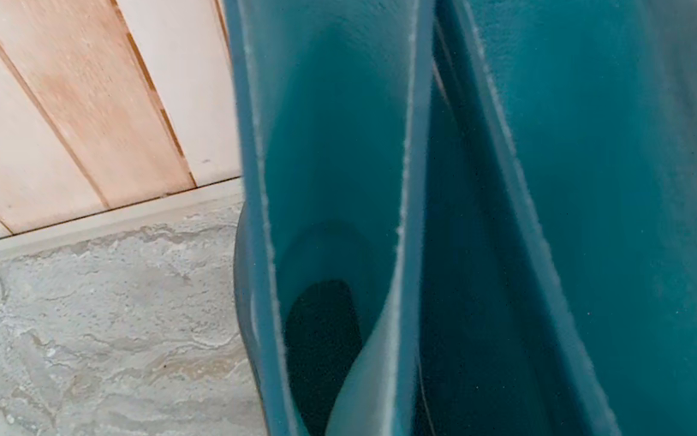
Along the viewing direction, how far away is the surface at <35, 362>? Answer in centimeters. Leave out the unit.
35.2
From the camera, how far is the surface at <411, 27>? Answer in centimeters. Leave out the unit.
11.3
Given the surface at <488, 171> and the surface at <37, 381>, return the one farther from the camera.
surface at <37, 381>
camera to the surface at <473, 27> distance pls
Answer in centimeters. Leave out the unit.
10.2
Taking depth into account, what's the distance between the surface at <35, 362> and the surface at <473, 27>? Answer in centimeters. Leave out the unit.
34.9
If I'm looking through this camera, how far away is the surface at <30, 378>? Answer in centimeters. Leave out the unit.
34.8
What's the camera's distance to the surface at <69, 281>? Answer in centimeters. Leave out the unit.
37.8
